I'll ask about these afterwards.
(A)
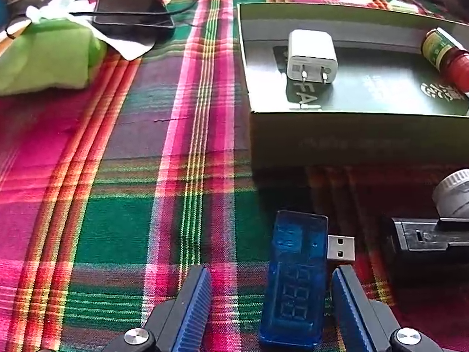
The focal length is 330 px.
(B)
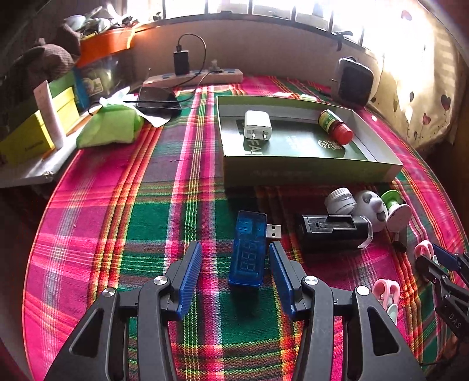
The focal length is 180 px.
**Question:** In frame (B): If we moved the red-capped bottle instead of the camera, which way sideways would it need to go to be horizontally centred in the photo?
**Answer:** Left

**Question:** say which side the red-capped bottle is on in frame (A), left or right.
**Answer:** Right

